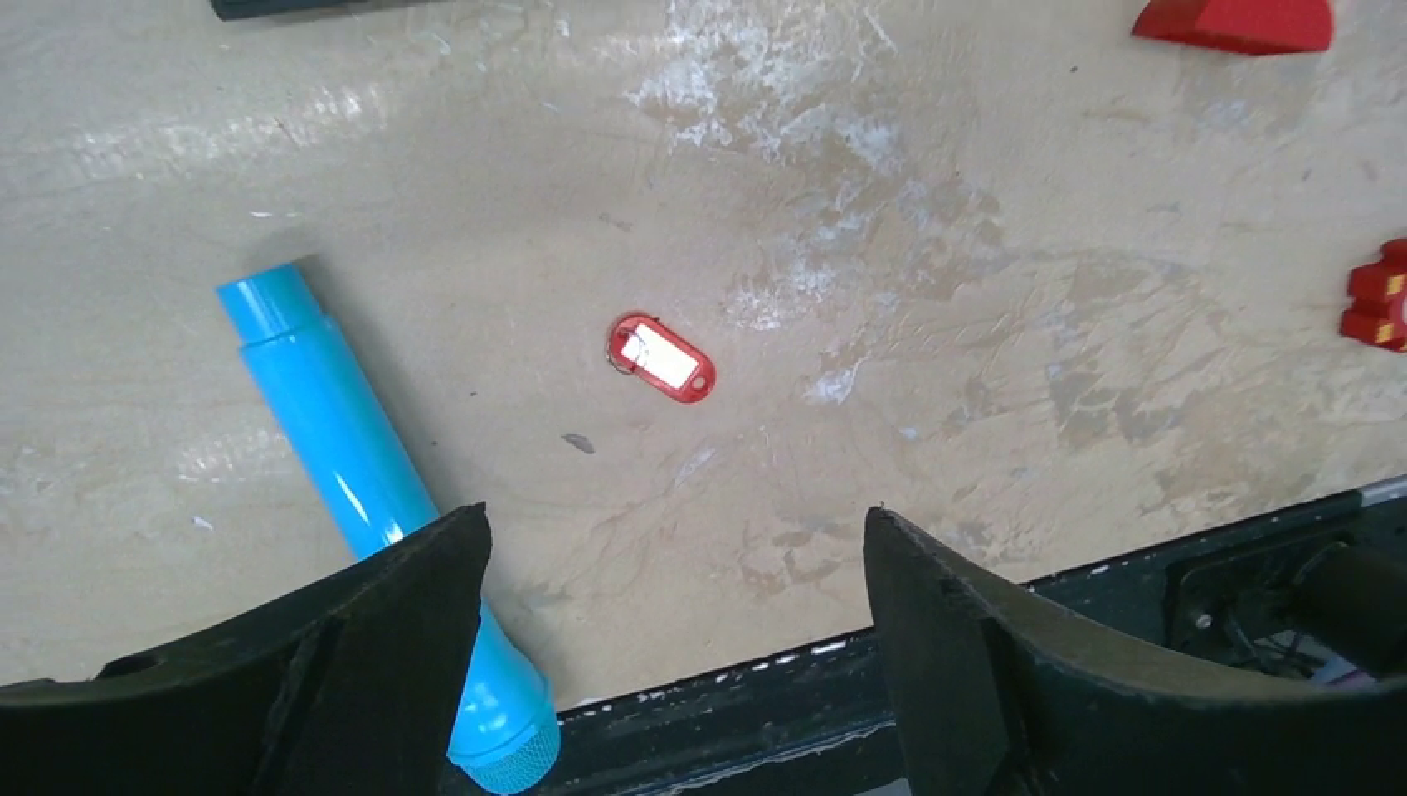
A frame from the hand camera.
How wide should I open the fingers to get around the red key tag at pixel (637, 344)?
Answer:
approx. 2.2 cm
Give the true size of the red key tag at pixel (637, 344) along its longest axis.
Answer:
approx. 4.8 cm
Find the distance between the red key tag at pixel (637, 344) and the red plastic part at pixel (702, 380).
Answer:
approx. 3.2 cm
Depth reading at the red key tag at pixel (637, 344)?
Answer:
approx. 28.4 cm
